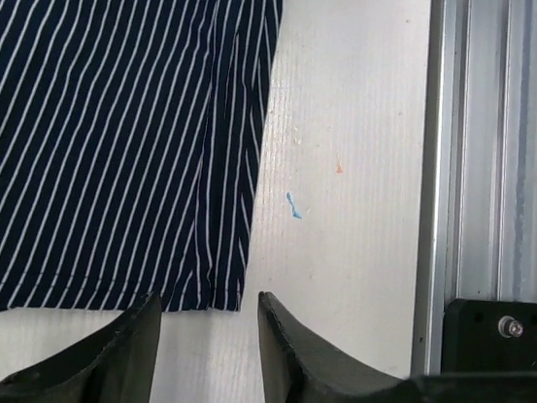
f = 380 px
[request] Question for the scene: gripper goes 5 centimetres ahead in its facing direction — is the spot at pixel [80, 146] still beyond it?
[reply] yes
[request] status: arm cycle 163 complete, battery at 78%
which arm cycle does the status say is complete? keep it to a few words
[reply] cycle 163
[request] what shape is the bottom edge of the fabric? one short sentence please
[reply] it's a mostly straight edge.
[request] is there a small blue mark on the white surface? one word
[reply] yes
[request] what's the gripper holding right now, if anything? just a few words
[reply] nothing, it's empty
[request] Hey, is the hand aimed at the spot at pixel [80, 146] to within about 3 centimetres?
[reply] no
